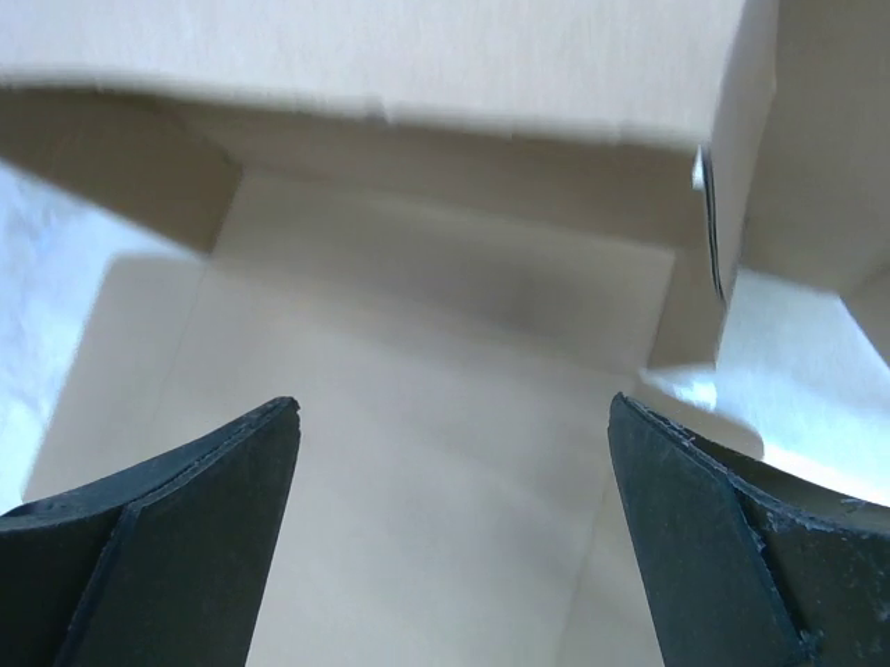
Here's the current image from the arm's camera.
(1) Give the straight-line distance between the paper box at (x=442, y=221) and the tool tip. Report lengths in cm.
Solution: 15.7 cm, roughly.
